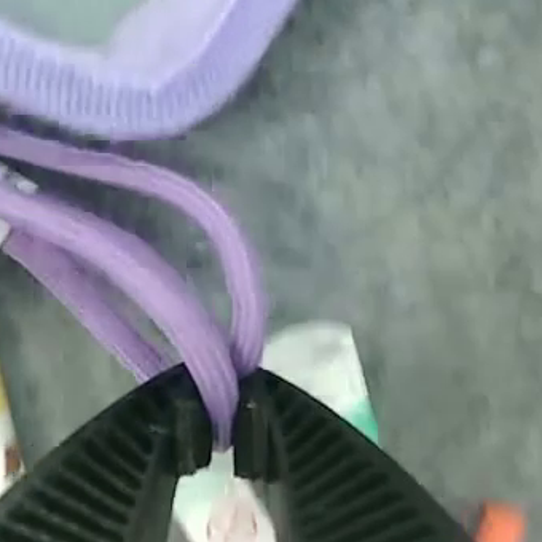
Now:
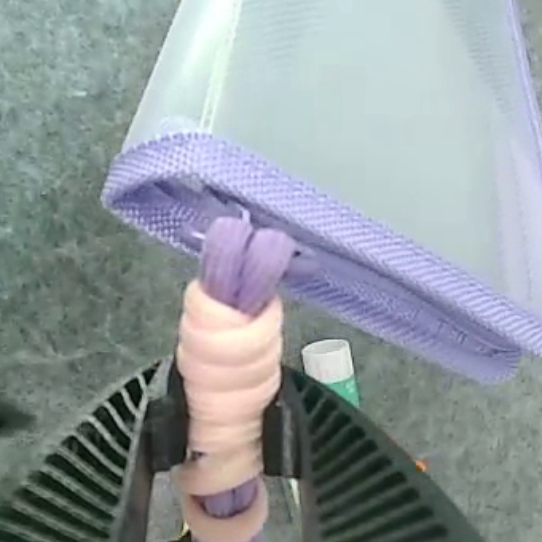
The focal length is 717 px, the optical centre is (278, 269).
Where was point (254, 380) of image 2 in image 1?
moved
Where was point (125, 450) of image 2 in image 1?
on the gripper
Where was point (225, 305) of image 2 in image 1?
moved
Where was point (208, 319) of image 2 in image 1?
moved
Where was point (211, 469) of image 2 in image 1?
moved
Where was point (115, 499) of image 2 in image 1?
on the gripper
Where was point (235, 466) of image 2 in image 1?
moved
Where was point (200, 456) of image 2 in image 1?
moved
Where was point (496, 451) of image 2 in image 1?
out of view
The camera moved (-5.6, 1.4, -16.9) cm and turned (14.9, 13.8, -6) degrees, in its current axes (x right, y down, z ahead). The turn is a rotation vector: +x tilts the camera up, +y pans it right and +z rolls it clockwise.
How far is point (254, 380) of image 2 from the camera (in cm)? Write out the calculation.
Same point in image 1: it moved, so can't triangulate
Depth ≈ 11.6 cm
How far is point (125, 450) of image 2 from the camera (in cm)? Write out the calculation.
Same point in image 1: it moves with the camera, so can't triangulate
Depth ≈ 10.5 cm
